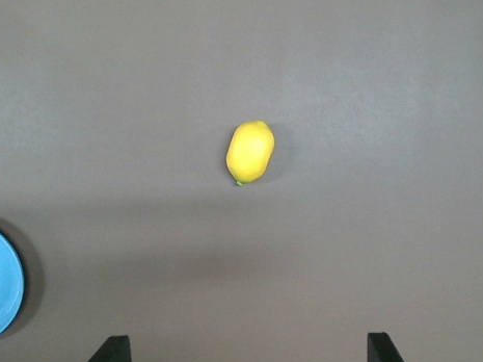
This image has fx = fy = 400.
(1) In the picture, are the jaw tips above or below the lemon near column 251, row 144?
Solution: Below.
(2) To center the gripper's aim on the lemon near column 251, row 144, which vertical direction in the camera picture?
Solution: up
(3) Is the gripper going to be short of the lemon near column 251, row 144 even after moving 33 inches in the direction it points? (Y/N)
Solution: N.
